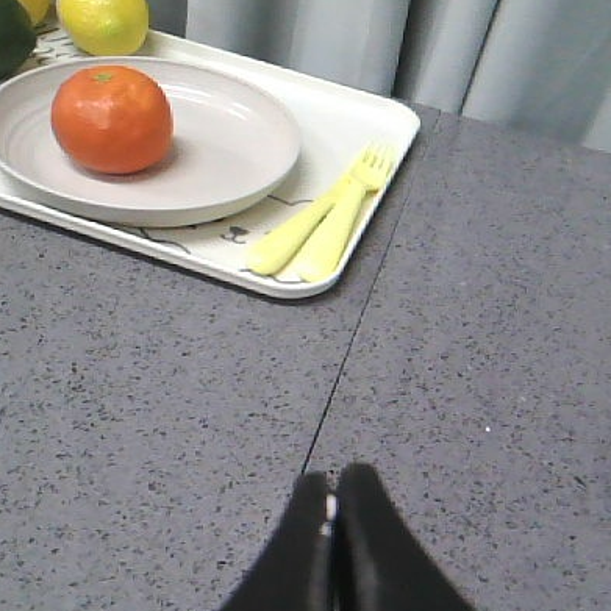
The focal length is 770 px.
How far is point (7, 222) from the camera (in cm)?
44.1
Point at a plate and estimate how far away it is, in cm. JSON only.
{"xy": [236, 139], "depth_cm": 54.9}
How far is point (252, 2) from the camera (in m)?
0.656
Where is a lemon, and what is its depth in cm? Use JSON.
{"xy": [102, 5], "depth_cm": 56.9}
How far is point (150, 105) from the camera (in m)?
0.461
